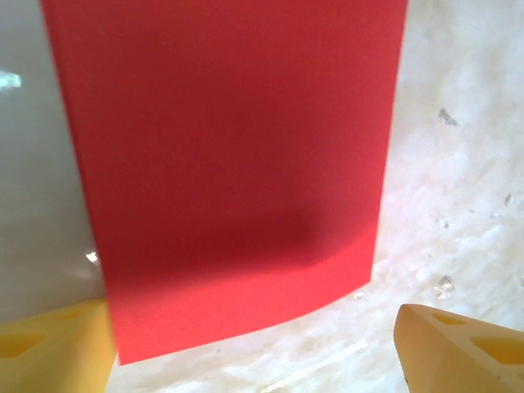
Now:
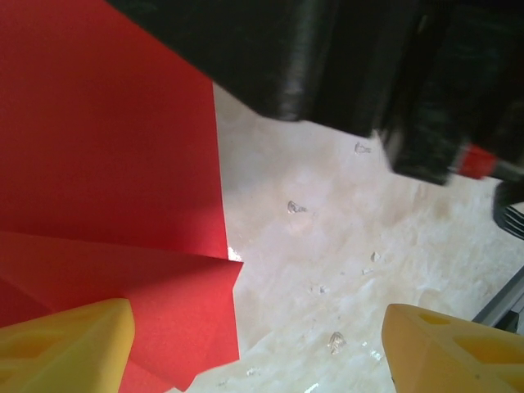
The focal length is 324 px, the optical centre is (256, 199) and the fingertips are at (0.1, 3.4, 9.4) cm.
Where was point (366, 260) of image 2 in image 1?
[499, 202]
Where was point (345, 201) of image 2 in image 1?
[500, 123]
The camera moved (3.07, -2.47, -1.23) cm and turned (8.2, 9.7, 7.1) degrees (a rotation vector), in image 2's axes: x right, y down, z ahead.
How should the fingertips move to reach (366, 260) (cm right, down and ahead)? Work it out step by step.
Same point in image 1: (499, 202)
Lens distortion: small
Without the rotation = (499, 202) rotated by (-8.2, -9.7, -7.1) degrees = (425, 222)
Shift in x = 425 − 366 = 59 px
Pixels from centre = 425 − 256 = 169 px
Depth = (focal length × move right − pixels from centre × move ahead) / shift = (324 × 3.07 − 169 × (-1.23)) / 59 = (994.68 − (-207.87)) / 59 = 1202.55 / 59 = 20.4 cm
Right of the camera = (x − centre x) × depth / focal length = (366 − 256) × 20.4 / 324 = 6.9 cm
Down from the camera = (y − centre y) × depth / focal length = (260 − 199) × 20.4 / 324 = 3.8 cm
From the fingertips = (right, down, depth) − fingertips = (6.9, 3.8, 20.4) − (0.1, 3.4, 9.4) = (6.8, 0.4, 11.0) cm
Between the fingers? no
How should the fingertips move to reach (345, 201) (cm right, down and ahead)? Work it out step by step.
Same point in image 1: (500, 123)
Lens distortion: small
Without the rotation = (500, 123) rotated by (-8.2, -9.7, -7.1) degrees = (411, 153)
Shift in x = 411 − 345 = 66 px
Pixels from centre = 411 − 256 = 155 px
Depth = (focal length × move right − pixels from centre × move ahead) / shift = (324 × 3.07 − 155 × (-1.23)) / 66 = (994.68 − (-190.65)) / 66 = 1185.33 / 66 = 18.0 cm
Right of the camera = (x − centre x) × depth / focal length = (345 − 256) × 18.0 / 324 = 4.9 cm
Down from the camera = (y − centre y) × depth / focal length = (201 − 199) × 18.0 / 324 = 0.1 cm
From the fingertips = (right, down, depth) − fingertips = (4.9, 0.1, 18.0) − (0.1, 3.4, 9.4) = (4.8, -3.3, 8.6) cm
Between the fingers? no
